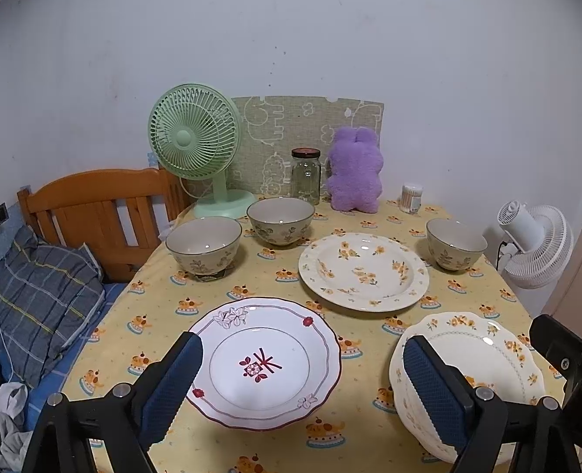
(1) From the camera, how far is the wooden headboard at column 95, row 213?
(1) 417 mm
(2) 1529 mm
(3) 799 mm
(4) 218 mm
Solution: (3) 799 mm
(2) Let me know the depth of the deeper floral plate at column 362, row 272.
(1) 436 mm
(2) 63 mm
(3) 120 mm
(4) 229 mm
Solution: (1) 436 mm
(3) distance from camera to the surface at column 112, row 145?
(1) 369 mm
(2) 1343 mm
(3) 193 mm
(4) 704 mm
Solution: (4) 704 mm
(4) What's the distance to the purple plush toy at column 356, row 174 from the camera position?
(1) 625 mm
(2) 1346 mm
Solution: (1) 625 mm
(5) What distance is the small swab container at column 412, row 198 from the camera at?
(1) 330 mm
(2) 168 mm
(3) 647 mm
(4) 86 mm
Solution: (3) 647 mm
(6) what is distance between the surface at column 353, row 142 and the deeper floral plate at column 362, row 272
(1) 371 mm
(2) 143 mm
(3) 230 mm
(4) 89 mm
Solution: (1) 371 mm
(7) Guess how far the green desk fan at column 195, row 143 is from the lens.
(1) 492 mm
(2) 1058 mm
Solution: (1) 492 mm
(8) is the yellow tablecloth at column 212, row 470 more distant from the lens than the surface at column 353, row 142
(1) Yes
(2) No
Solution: (2) No
